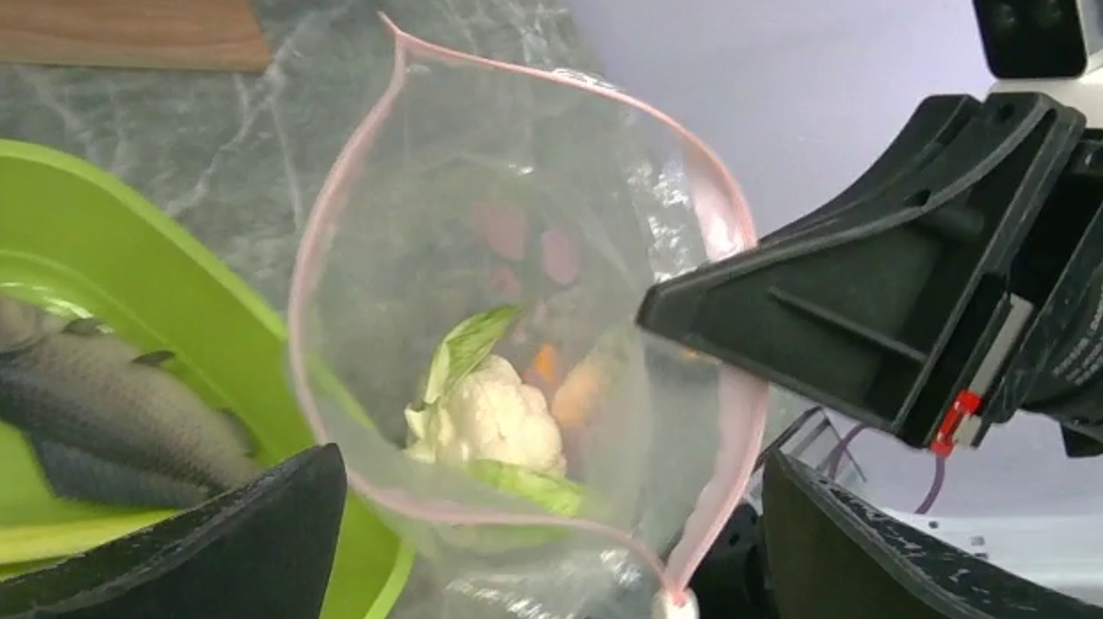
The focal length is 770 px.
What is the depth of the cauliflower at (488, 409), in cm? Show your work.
Physical size ≈ 3.2 cm
Endpoints: (483, 457), (494, 356)
Apparent size = √((494 - 483)² + (457 - 356)²) = 102 px
Depth = focal length × physical size / apparent size = 770 × 3.2 / 102 = 24.2 cm
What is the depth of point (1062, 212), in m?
0.210
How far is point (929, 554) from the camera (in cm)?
9.3
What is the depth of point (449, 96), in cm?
21.6
